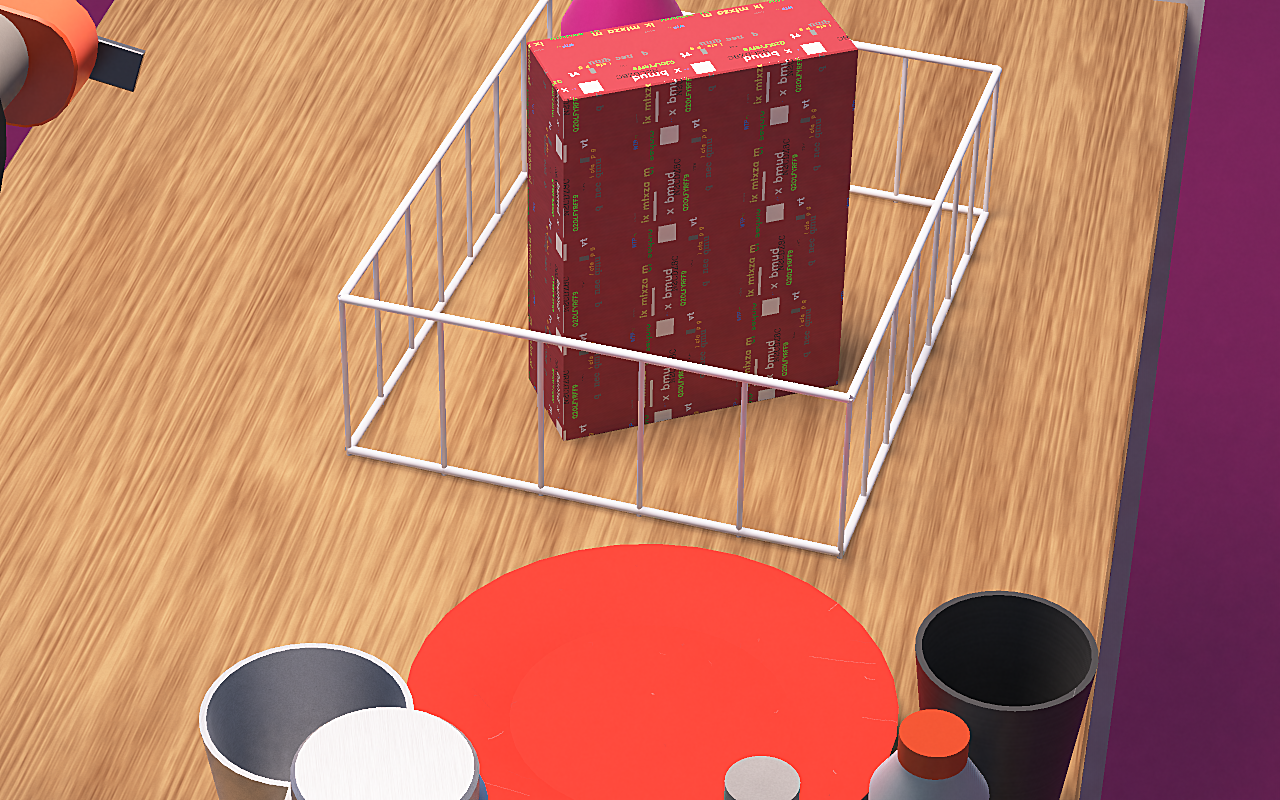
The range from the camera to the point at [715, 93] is 5.5 ft.
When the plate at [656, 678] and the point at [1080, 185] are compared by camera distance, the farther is the point at [1080, 185].
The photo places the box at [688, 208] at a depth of 5.6 ft.
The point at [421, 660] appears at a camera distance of 5.3 ft.
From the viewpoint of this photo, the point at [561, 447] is 5.8 ft away.
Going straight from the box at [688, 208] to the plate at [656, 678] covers 0.8 ft.
